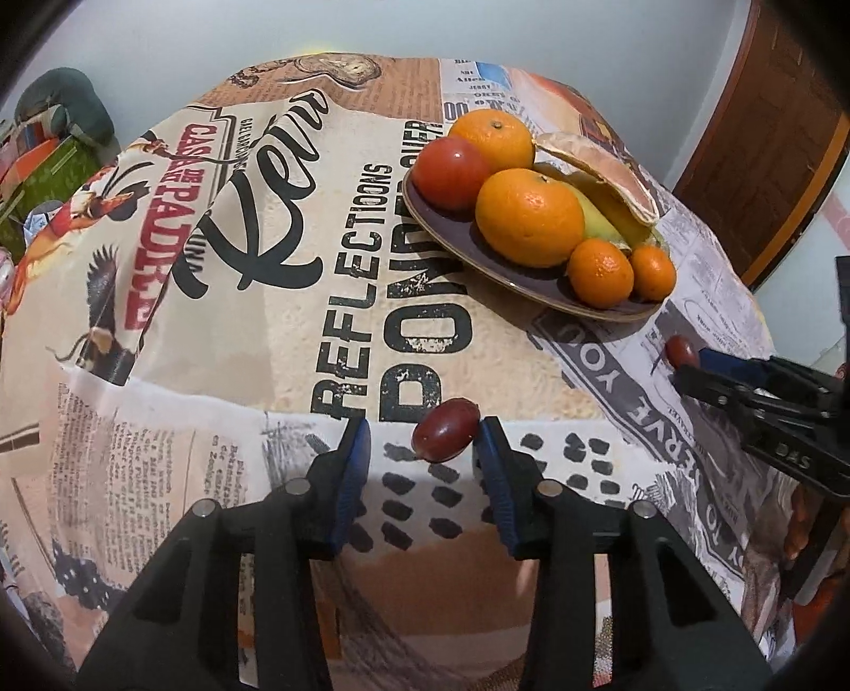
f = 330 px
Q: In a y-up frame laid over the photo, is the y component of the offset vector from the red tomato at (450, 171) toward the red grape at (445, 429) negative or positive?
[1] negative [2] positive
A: [1]
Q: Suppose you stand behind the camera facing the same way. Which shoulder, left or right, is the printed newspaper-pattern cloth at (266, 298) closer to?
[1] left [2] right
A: [1]
